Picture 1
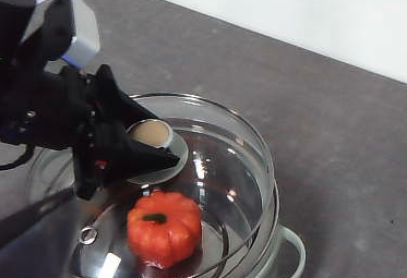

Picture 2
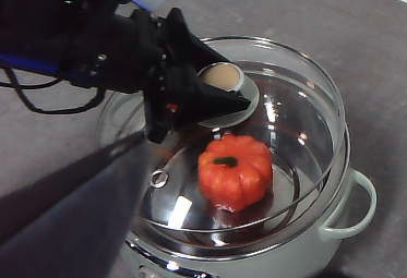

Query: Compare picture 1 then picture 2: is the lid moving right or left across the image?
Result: right
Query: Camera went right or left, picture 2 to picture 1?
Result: right
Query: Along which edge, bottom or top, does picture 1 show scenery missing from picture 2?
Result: top
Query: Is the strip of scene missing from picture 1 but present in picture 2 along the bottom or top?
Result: bottom
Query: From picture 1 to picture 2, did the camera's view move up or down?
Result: down
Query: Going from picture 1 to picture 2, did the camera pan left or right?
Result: left
